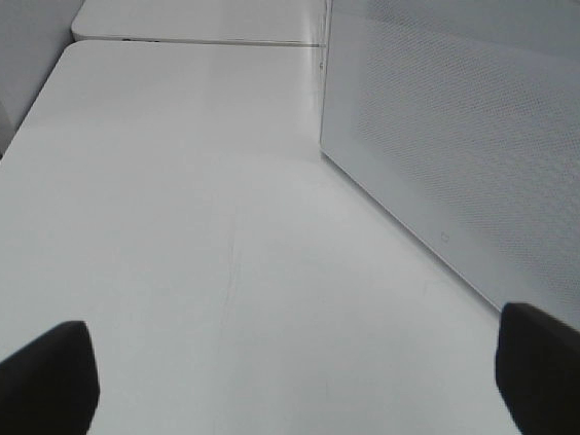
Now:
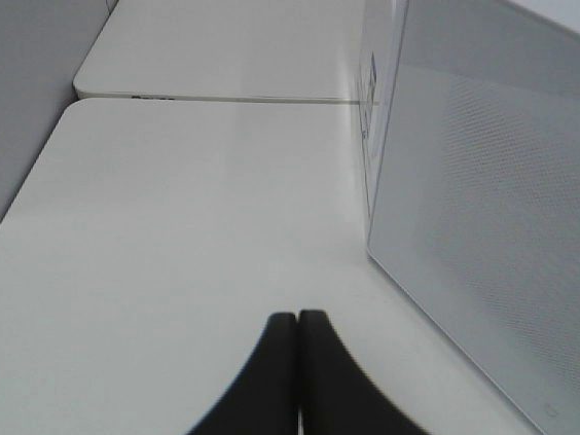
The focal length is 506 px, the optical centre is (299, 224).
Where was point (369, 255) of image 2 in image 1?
[322, 152]
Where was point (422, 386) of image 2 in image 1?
[357, 238]
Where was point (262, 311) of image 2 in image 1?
[236, 192]
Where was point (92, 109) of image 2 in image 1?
[88, 49]
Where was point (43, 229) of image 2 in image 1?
[53, 137]
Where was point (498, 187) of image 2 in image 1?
[402, 67]
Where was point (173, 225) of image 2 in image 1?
[162, 134]
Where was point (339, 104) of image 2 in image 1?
[303, 47]
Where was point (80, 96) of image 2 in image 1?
[77, 38]
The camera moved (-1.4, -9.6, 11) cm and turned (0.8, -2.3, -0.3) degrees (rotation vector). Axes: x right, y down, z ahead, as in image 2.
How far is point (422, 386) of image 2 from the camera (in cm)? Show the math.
In image 1: (357, 238)
Lens distortion: small
Corrected for the turn = (357, 238) rotated by (-0.8, 2.3, 0.3) degrees = (378, 246)
Parallax in y = 246 - 386 = -140 px
Pixels from centre = 246 - 224 = 22 px
Depth = (focal length * move down - pixels from centre * move ahead) / parallax = (506 * (-9.6) - 22 * 11) / (-140) = (-4857.6 - 242) / (-140) = -5099.6 / (-140) = 36.4 cm
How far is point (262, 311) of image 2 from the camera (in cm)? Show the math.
In image 1: (236, 192)
Lens distortion: small
Corrected for the turn = (236, 192) rotated by (-0.8, 2.3, 0.3) degrees = (257, 199)
Parallax in y = 199 - 311 = -112 px
Pixels from centre = 199 - 224 = -25 px
Depth = (focal length * move down - pixels from centre * move ahead) / parallax = (506 * (-9.6) - (-25) * 11) / (-112) = (-4857.6 - (-275)) / (-112) = -4582.6 / (-112) = 40.9 cm
